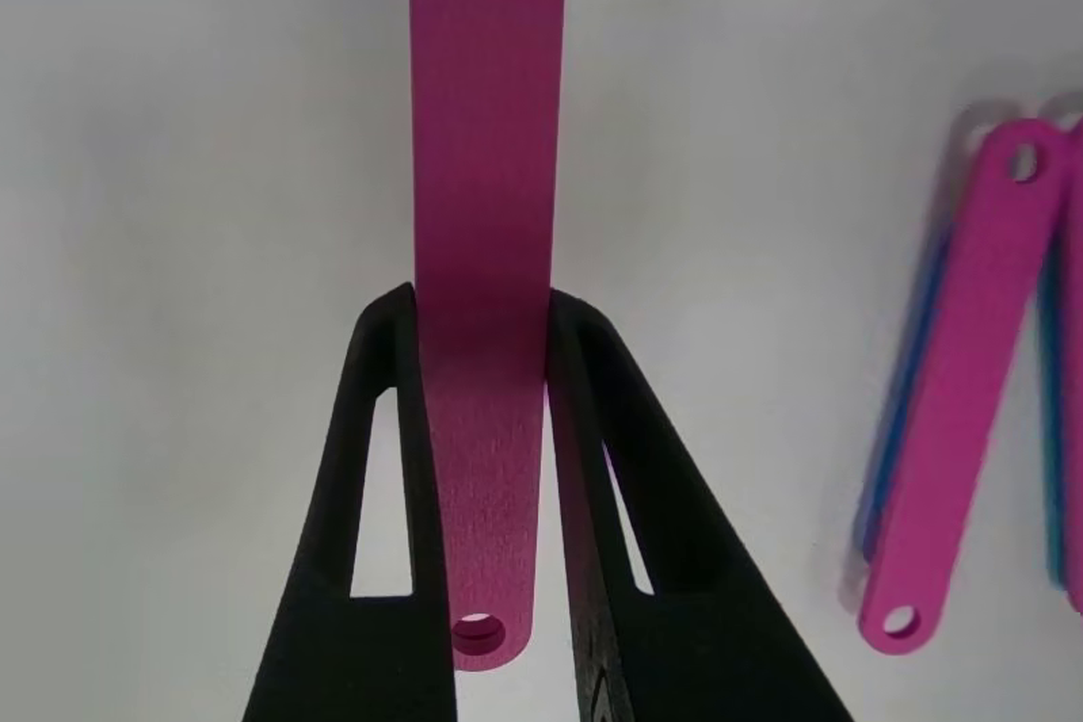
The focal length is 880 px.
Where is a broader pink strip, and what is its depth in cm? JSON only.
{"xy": [1005, 222], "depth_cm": 18.9}
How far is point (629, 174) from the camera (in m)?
0.191
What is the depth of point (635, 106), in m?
0.187
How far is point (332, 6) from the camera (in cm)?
17.8
